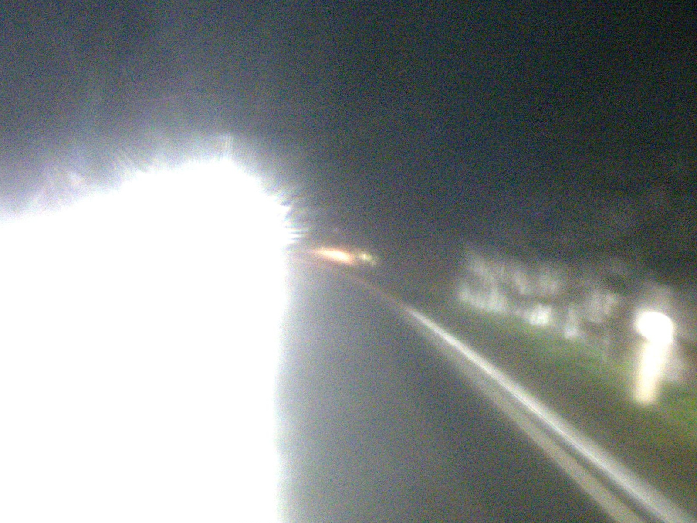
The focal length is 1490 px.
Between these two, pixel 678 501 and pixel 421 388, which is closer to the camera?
pixel 678 501

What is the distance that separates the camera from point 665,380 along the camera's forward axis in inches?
456

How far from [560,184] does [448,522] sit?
13784 millimetres

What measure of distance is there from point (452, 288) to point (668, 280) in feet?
74.2

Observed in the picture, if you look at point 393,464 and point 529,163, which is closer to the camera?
point 393,464

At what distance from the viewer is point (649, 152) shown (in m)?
15.8

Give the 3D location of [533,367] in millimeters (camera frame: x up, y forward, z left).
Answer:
(-1108, 15685, -1948)

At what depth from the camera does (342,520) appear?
26.1ft

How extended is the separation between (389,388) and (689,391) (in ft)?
12.4

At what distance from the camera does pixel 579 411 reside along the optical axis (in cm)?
1221

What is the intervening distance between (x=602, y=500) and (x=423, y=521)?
4.53 ft

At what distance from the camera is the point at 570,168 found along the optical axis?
67.2 ft

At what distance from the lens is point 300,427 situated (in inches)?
467

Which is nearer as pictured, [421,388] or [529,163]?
[421,388]

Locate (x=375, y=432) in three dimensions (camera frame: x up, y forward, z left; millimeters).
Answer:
(-1299, 11439, -208)

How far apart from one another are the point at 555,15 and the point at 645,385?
120 feet

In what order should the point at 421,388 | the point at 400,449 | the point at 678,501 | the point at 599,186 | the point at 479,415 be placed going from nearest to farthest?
1. the point at 678,501
2. the point at 400,449
3. the point at 479,415
4. the point at 421,388
5. the point at 599,186

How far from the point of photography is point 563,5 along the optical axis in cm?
4825

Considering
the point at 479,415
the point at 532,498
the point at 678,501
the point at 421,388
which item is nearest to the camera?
the point at 678,501

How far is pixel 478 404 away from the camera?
13.4 metres

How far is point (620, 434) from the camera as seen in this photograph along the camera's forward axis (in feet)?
34.0

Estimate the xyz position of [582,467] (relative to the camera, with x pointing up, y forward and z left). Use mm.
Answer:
(-1340, 9764, -1530)

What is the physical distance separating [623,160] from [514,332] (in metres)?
3.88
